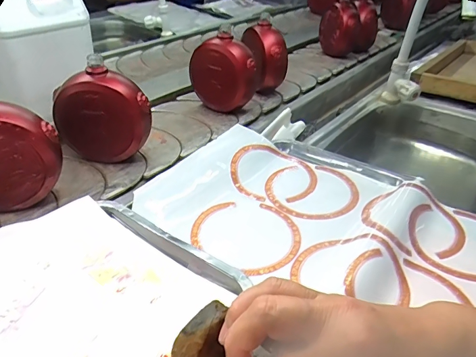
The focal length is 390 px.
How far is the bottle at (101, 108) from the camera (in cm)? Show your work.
Opposite edges: (64, 81), (138, 151)
Real size ≈ 15.4 cm
Size in the image = √((138 − 64)² + (151 − 81)²) = 102 px
Depth = focal length × real size ÷ size in the image = 390 × 15.4 ÷ 102 = 58.9 cm
